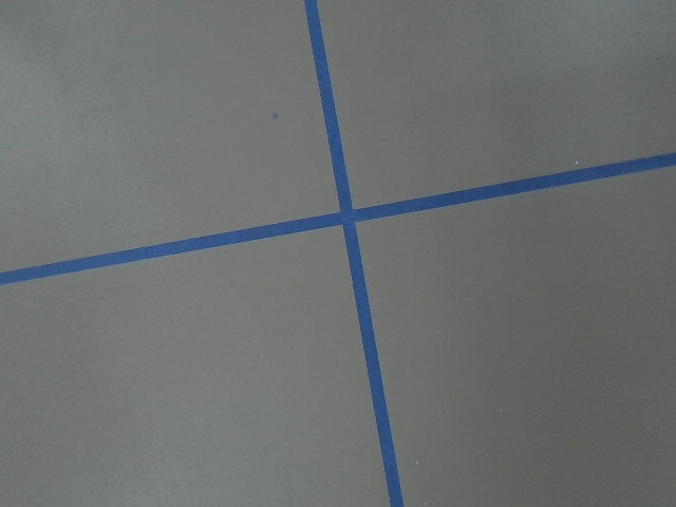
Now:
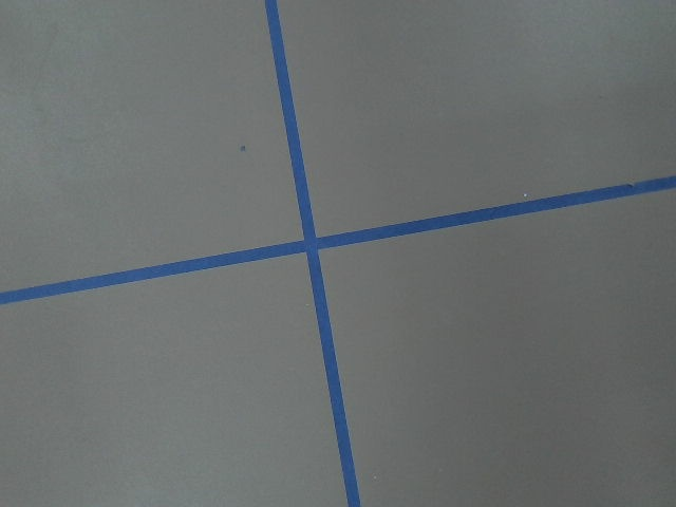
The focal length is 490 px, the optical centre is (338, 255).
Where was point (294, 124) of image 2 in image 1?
[329, 89]
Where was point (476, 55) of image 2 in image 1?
[524, 14]
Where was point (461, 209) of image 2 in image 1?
[507, 178]
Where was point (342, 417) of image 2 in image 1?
[382, 400]
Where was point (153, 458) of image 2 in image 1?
[182, 443]
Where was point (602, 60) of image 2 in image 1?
[659, 19]
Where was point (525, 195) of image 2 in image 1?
[577, 163]
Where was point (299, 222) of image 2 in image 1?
[335, 193]
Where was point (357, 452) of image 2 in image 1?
[398, 436]
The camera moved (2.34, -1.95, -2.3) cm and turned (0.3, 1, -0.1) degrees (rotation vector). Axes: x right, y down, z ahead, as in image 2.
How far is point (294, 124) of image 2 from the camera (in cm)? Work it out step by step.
Same point in image 1: (329, 89)
Lens distortion: small
Corrected for the turn = (329, 89) rotated by (-0.3, -1, 0.1) degrees = (321, 92)
Disparity in y = 92 - 124 = -32 px
Pixels from centre = 92 - 255 = -163 px
Depth = (focal length · move down - pixels from centre · move ahead) / disparity = (490 · (-1.95) - (-163) · (-2.3)) / (-32) = (-955.5 - 374.9) / (-32) = -1330.4 / (-32) = 41.6 cm
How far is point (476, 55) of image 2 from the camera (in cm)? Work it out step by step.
Same point in image 1: (524, 14)
Lens distortion: small
Corrected for the turn = (524, 14) rotated by (-0.3, -1, 0.1) degrees = (514, 19)
Disparity in x = 514 - 476 = 38 px
Pixels from centre = 514 - 338 = 176 px
Depth = (focal length · move right - pixels from centre · move ahead) / disparity = (490 · 2.34 - 176 · (-2.3)) / 38 = (1146.6 - (-404.8)) / 38 = 1551.4 / 38 = 40.8 cm
